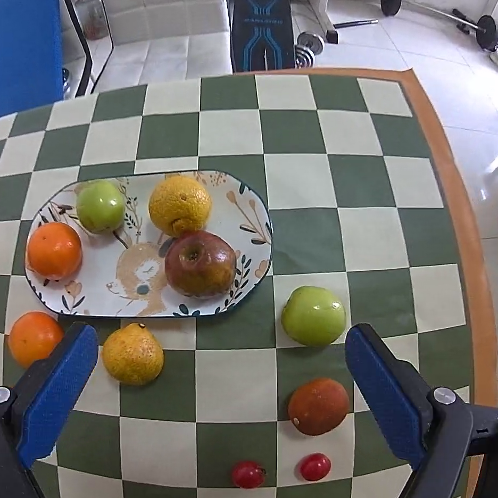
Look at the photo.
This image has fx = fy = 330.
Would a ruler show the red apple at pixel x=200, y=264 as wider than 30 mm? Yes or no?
yes

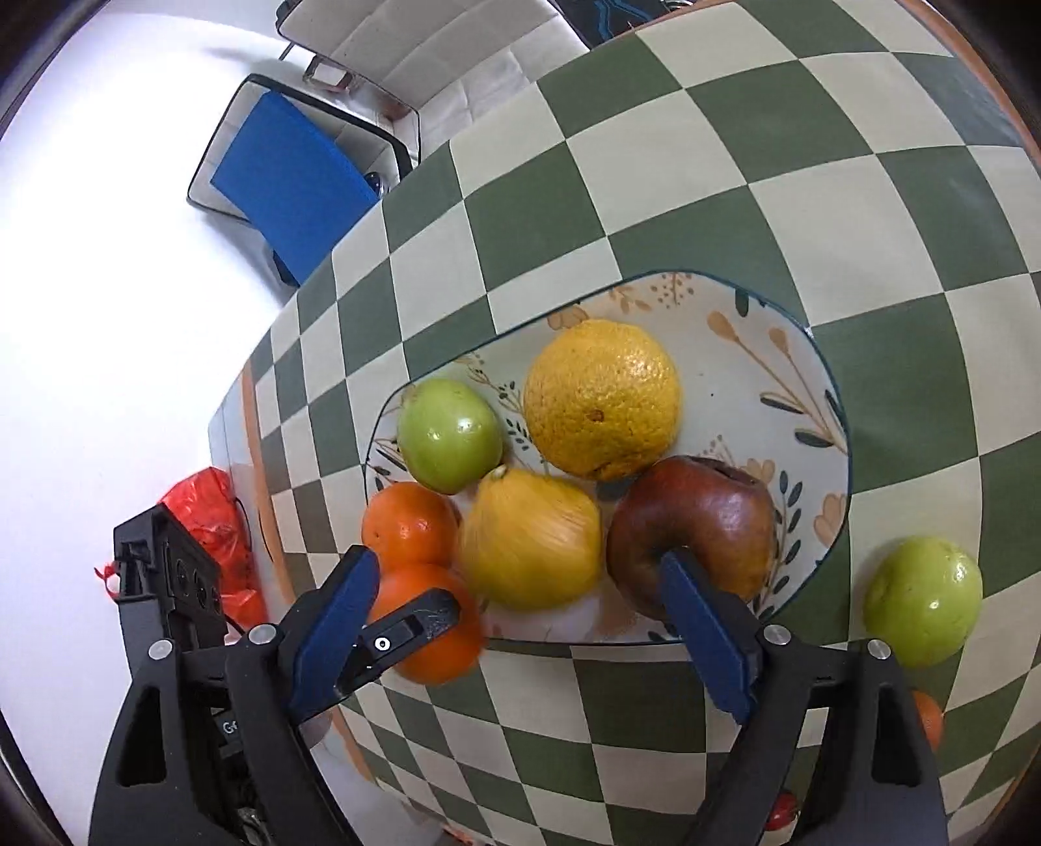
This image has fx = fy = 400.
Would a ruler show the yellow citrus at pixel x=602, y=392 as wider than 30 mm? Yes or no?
yes

